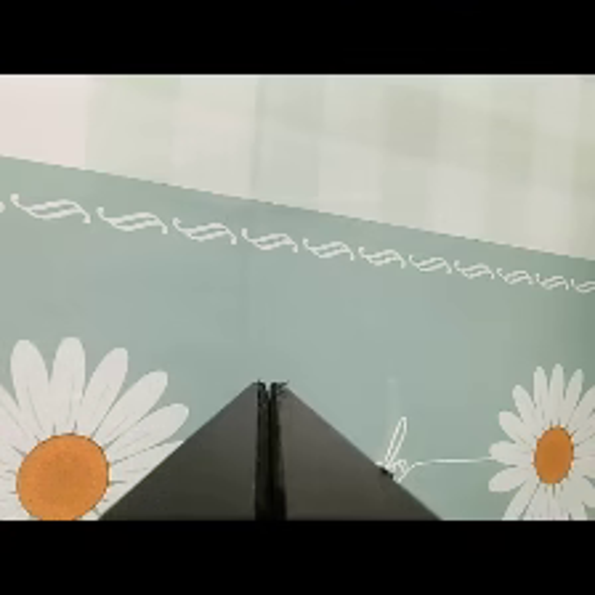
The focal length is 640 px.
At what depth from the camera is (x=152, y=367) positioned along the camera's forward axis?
286mm

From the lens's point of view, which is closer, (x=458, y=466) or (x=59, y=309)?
(x=59, y=309)

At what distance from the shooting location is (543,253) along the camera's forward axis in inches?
16.08

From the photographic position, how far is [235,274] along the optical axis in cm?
30.5

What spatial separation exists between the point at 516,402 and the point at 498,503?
2.49 inches

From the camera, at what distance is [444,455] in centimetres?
37.1

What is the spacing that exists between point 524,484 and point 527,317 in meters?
0.106

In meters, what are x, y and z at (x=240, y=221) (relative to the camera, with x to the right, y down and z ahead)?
(-0.018, -0.041, 0.306)

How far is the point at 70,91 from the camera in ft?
0.874

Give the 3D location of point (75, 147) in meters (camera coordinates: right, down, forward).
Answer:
(-0.085, -0.068, 0.268)

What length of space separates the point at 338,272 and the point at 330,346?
39 millimetres

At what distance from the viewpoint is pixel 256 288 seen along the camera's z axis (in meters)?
0.310

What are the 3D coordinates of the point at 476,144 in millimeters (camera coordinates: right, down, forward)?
(118, -97, 378)

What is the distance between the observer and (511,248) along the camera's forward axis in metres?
0.394

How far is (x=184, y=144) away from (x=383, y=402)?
0.563 ft

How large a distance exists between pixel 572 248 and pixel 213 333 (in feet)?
0.856

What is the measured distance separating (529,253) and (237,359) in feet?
0.692

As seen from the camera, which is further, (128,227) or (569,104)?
(569,104)

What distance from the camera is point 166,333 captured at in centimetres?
28.9

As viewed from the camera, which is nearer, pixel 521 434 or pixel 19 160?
pixel 19 160

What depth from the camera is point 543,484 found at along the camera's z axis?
1.355 feet
